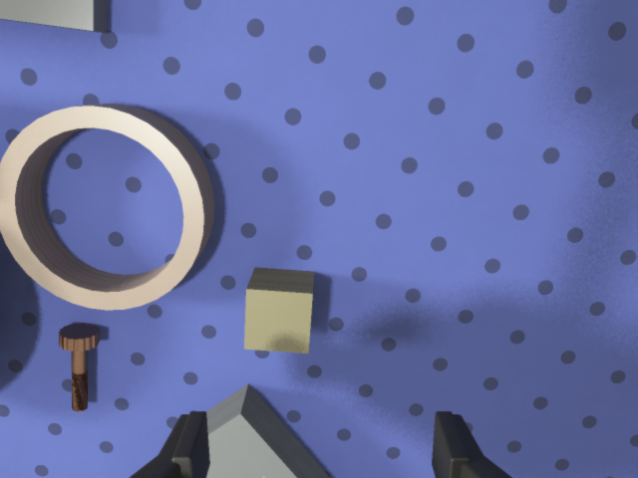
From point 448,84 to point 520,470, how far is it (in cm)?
21.6

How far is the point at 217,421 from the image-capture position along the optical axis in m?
0.283

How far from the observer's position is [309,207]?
0.893ft

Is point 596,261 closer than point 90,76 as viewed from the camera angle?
No

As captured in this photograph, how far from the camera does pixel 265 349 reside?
0.855ft

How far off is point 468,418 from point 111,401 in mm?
195

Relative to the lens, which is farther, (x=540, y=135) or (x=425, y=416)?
(x=425, y=416)

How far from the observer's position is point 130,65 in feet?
0.837

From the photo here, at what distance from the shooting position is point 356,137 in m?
0.262

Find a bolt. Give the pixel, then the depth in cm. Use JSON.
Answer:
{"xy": [79, 345], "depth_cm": 27.5}

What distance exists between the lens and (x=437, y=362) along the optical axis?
295mm

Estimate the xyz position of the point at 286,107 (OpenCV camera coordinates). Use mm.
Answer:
(-15, -62, 259)

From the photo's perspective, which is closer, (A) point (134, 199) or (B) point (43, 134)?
(B) point (43, 134)

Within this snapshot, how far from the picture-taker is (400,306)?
286 mm

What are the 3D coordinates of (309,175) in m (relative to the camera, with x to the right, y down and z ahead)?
(-0.005, -0.030, 0.268)

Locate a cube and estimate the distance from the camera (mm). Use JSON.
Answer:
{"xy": [278, 310], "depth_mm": 255}

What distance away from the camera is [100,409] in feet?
1.005

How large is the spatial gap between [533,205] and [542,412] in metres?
0.116

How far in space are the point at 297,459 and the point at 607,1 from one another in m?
0.266
